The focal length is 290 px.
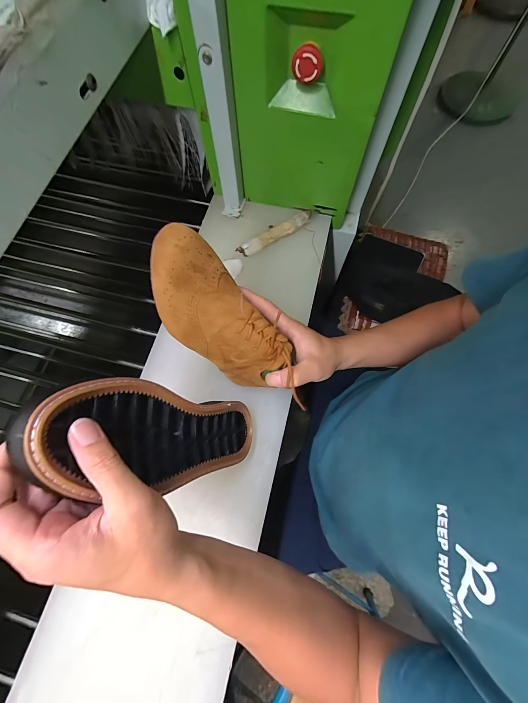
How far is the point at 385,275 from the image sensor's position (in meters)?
0.68

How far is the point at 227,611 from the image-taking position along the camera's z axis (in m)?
0.23

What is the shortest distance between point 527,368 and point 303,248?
1.309 ft

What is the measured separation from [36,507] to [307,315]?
1.501 ft

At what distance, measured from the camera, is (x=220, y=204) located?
57.3 centimetres

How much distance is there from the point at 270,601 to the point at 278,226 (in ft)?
1.73

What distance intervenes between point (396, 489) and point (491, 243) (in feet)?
5.43

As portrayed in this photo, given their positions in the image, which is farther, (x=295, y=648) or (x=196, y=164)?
(x=196, y=164)

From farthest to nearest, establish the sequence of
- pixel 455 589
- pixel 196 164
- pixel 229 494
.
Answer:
pixel 196 164, pixel 229 494, pixel 455 589

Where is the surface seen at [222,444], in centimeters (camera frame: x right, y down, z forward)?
(-5.0, 11.4, 35.8)

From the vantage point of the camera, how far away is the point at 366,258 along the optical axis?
2.435 feet

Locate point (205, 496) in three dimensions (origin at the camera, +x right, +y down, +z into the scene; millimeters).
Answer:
(-79, 197, 400)

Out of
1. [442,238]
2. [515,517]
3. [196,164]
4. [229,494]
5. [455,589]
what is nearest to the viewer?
[515,517]

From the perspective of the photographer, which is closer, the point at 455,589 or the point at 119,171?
the point at 455,589

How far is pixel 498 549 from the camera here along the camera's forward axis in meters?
0.20

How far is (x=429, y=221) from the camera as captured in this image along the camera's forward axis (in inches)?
54.17

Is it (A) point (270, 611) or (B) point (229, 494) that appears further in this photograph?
(B) point (229, 494)

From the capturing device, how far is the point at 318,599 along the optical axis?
0.29m

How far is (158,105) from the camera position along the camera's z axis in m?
0.47

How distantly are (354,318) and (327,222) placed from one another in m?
0.26

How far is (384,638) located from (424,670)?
2.47 inches

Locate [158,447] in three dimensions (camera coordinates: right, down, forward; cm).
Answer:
(-10.0, 9.1, 27.8)

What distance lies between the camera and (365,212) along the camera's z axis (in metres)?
0.80
